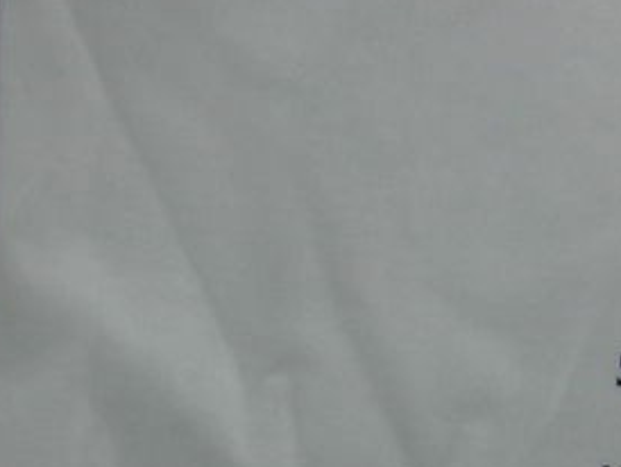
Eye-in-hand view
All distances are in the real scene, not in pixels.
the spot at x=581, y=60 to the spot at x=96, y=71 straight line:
8 cm
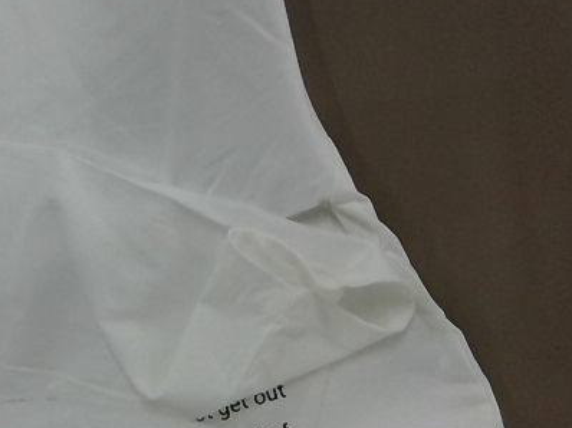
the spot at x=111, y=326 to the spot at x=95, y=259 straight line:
4 cm
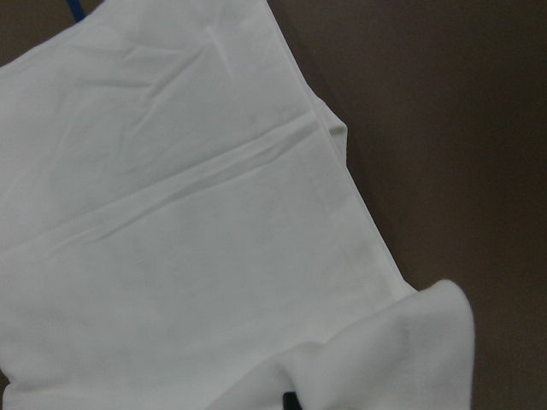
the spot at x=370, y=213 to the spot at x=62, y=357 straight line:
27 cm
